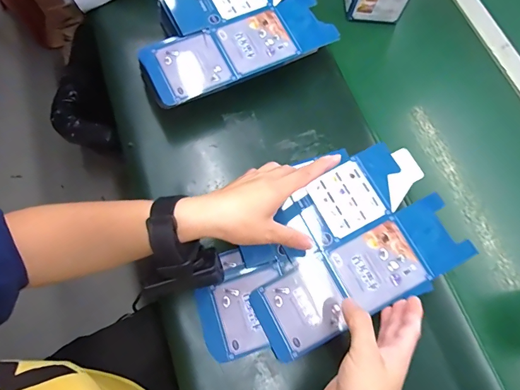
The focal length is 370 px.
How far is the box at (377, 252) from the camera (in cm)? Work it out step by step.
Opposite edges: (254, 311), (438, 194)
Actual size ≈ 24.0 cm
Size in the image = √((438 - 254)² + (311 - 194)²) = 218 px
Depth = focal length · actual size / size in the image = 370 · 24.0 / 218 = 40.7 cm
